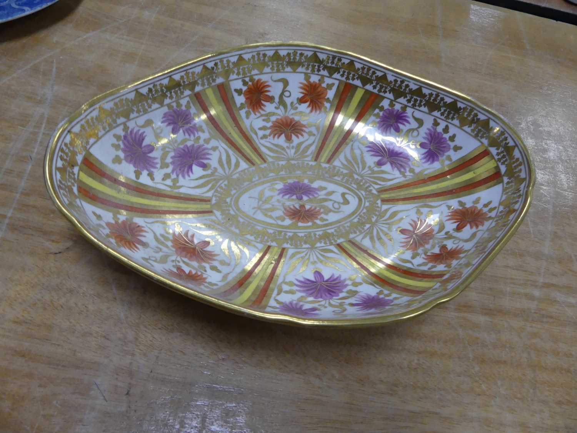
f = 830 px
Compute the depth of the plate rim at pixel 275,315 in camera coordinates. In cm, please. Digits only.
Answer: 46.0
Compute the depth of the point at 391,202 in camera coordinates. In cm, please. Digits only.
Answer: 59.4
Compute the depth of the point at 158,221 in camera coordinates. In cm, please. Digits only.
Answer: 55.4
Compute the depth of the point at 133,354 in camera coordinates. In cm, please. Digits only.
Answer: 49.0
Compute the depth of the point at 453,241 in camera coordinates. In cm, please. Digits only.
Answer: 55.5
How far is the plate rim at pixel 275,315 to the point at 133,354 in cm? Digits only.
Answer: 9.4
